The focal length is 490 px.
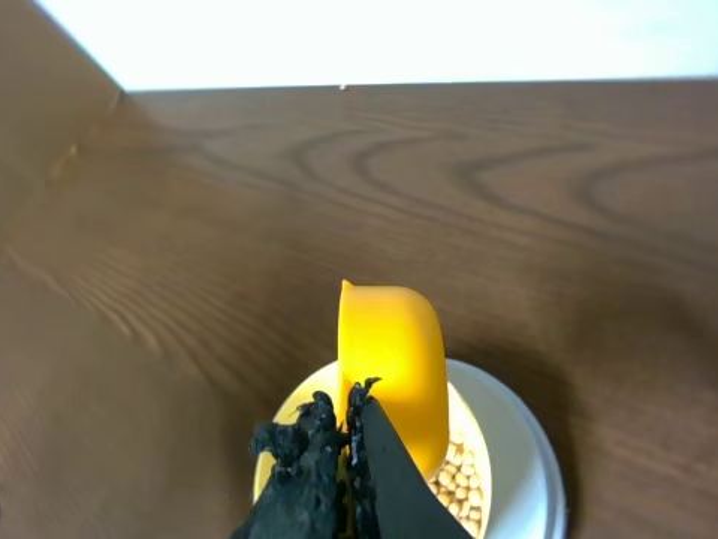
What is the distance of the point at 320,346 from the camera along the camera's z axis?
38.1 cm

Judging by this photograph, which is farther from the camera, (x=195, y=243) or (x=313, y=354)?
(x=195, y=243)

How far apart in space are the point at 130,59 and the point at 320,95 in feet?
1.232

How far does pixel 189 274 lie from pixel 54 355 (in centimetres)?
19.5

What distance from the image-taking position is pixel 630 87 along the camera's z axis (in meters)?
0.383

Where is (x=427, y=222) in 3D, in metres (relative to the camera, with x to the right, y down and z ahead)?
(0.055, -0.038, 0.400)

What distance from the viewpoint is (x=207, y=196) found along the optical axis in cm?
56.0

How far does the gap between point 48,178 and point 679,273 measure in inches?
34.88

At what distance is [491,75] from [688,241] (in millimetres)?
226

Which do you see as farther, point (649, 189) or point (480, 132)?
point (480, 132)

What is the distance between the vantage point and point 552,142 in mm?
387

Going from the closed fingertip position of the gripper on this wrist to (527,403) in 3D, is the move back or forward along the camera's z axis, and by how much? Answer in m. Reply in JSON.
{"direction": "forward", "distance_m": 0.202}

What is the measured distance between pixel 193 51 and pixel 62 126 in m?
0.326

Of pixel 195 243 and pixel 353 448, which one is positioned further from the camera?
pixel 195 243

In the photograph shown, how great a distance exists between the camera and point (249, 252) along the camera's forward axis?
1.560 feet

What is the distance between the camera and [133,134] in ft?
2.418

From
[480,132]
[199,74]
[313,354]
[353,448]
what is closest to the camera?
[353,448]

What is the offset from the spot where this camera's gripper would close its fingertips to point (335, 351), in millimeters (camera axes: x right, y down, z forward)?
(-12, 28, 278)

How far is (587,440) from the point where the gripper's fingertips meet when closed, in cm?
23.0

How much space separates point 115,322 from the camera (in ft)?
1.676

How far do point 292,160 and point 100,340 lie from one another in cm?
28.4

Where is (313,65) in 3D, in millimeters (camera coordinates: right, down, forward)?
(-53, -232, 547)

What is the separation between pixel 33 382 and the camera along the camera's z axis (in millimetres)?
519

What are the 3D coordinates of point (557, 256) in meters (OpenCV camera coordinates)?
(0.133, -0.009, 0.337)

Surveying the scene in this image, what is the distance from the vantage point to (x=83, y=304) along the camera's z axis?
0.557 meters

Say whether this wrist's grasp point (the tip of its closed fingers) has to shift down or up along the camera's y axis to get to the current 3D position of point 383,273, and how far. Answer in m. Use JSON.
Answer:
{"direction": "up", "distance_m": 0.031}

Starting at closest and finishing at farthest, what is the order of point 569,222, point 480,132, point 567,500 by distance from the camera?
point 567,500 → point 569,222 → point 480,132
